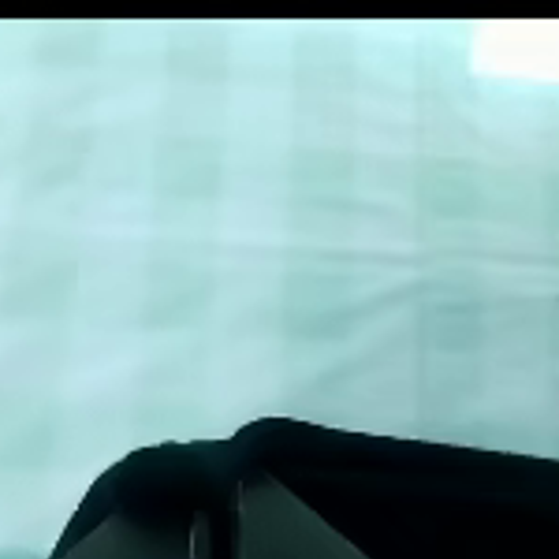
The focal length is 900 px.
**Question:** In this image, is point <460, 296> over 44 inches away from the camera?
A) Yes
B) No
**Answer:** B) No

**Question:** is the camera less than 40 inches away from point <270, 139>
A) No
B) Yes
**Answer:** B) Yes

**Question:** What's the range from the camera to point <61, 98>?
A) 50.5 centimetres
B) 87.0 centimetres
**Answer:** A) 50.5 centimetres

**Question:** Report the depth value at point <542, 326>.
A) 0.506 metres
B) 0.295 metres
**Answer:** A) 0.506 metres

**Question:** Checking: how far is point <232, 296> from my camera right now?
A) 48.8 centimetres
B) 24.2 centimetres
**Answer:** A) 48.8 centimetres

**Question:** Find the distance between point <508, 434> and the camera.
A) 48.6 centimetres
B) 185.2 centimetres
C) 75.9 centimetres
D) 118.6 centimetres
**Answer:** A) 48.6 centimetres

